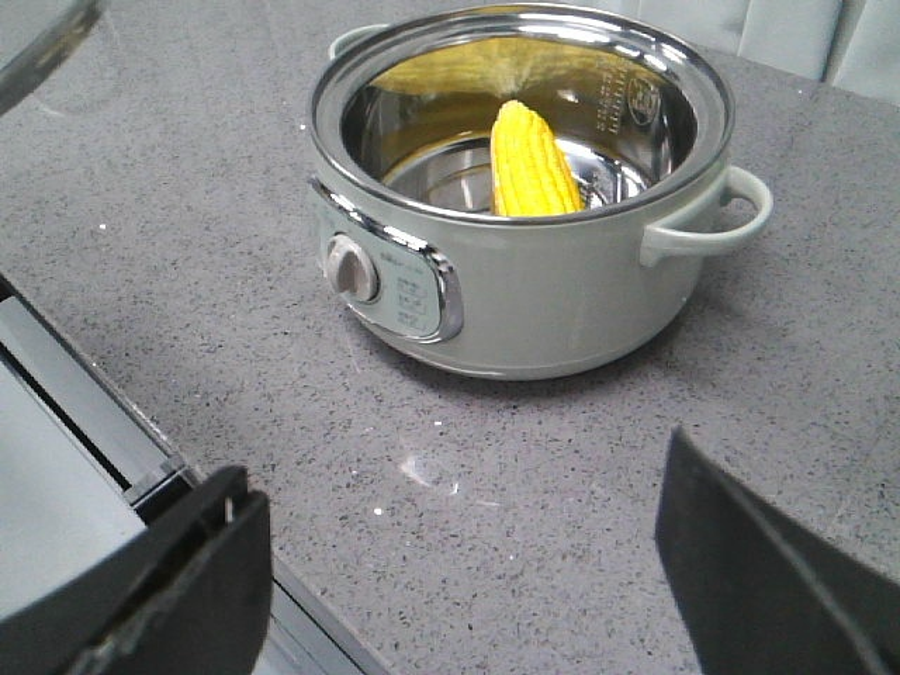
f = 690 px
1. Viewing the camera frame correctly, on which side of the gripper is the knob, right or left?
left
2. If the picture were mirrored vertically, on which side of the yellow corn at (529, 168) would the knob show up, right or left?
left
3. If this photo were flipped upside down, would the knob appear below the yellow corn?
no
